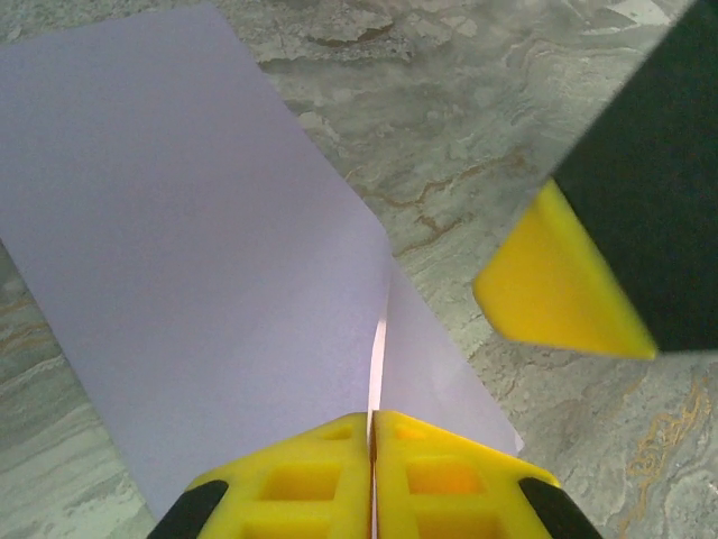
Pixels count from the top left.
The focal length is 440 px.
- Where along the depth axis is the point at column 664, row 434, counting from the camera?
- Roughly 15.5 cm from the viewpoint.
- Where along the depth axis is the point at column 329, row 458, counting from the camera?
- Roughly 7.0 cm from the viewpoint.
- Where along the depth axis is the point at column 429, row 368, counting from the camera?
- Roughly 14.3 cm from the viewpoint.
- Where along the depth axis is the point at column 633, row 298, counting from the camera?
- Roughly 7.5 cm from the viewpoint.
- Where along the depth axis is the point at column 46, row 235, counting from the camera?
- Roughly 13.0 cm from the viewpoint.
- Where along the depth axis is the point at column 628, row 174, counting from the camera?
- Roughly 7.4 cm from the viewpoint.
